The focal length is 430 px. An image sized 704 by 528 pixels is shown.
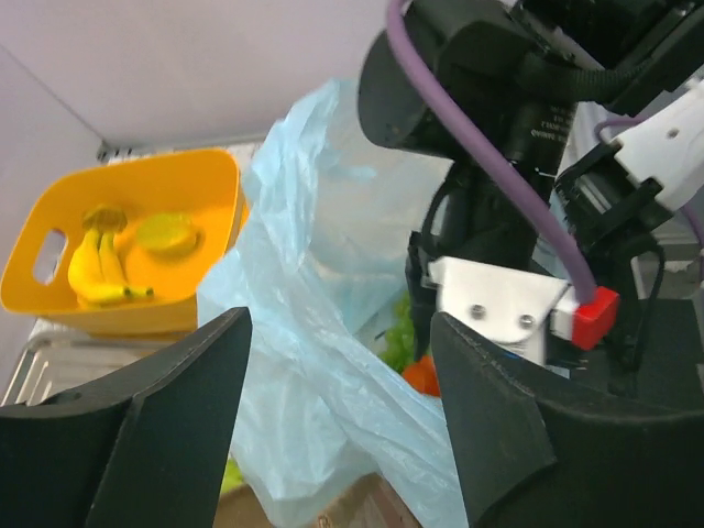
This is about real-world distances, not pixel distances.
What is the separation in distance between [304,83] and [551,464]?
65.6 centimetres

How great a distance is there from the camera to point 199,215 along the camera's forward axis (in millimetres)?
634

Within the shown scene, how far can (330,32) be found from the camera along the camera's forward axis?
0.562 m

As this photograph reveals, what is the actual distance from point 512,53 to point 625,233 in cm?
24.7

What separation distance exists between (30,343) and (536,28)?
2.364 ft

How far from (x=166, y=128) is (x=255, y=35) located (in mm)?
269

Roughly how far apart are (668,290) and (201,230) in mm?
573

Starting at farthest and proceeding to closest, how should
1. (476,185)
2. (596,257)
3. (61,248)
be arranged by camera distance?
(61,248)
(596,257)
(476,185)

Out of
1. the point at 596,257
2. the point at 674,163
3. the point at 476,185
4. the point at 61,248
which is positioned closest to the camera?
the point at 476,185

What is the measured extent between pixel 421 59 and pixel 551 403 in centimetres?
14.3

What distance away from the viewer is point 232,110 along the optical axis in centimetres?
70.2

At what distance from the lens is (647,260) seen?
450mm

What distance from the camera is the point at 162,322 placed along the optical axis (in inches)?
19.97

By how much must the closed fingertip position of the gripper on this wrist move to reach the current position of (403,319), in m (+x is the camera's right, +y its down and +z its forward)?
(0.064, 0.036, 0.303)

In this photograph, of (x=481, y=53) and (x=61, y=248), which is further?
(x=61, y=248)

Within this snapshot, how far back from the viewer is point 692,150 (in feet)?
1.011

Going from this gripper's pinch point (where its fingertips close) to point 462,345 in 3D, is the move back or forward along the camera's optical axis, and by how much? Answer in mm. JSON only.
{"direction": "back", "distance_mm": 37}

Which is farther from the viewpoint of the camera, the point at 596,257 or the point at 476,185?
the point at 596,257

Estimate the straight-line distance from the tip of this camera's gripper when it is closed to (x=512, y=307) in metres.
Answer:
0.075

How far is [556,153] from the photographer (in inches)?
8.02

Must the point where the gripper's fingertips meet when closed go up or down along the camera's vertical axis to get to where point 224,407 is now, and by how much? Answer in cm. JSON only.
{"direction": "down", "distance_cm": 2.1}

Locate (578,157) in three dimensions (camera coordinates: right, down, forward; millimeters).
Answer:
(287, -135, 523)

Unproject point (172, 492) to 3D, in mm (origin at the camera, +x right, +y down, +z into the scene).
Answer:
(-34, 44, 85)

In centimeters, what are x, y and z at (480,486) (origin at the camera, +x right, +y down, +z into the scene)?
(3.1, 5.0, 9.8)

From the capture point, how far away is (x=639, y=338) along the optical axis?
1.347ft

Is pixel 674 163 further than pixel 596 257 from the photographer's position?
No

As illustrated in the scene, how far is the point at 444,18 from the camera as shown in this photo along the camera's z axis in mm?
166
